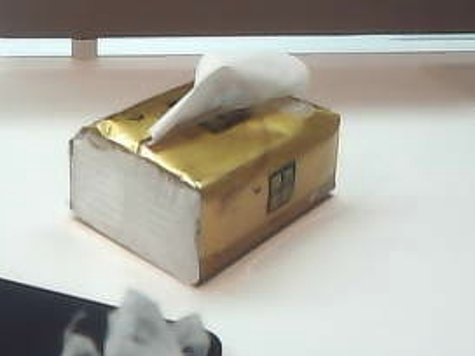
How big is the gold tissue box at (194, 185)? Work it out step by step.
True span ≈ 15.4 cm
Opposite edges: (71, 171), (322, 200)
Apparent span = √((322 - 71)² + (200 - 171)²) = 253 px
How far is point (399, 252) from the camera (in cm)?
44.6
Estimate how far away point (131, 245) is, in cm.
43.3
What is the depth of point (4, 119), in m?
0.586
